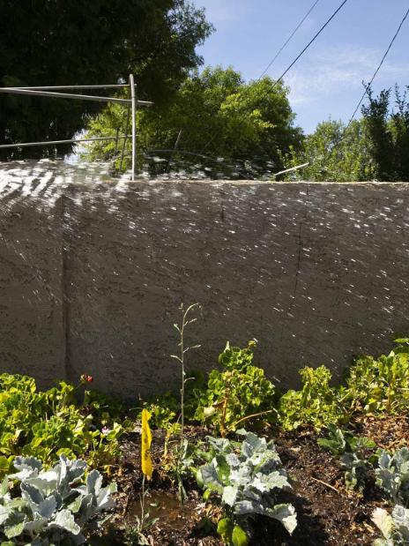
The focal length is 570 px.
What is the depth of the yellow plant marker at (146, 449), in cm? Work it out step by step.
Edges: (144, 409), (147, 480)
True size across the line of sight ≈ 20.4 cm
Size in pixels = √((147 − 144)² + (480 − 409)²) = 71 px
Distance = focal length × true size / size in pixels = 570 × 20.4 / 71 = 163.8 cm
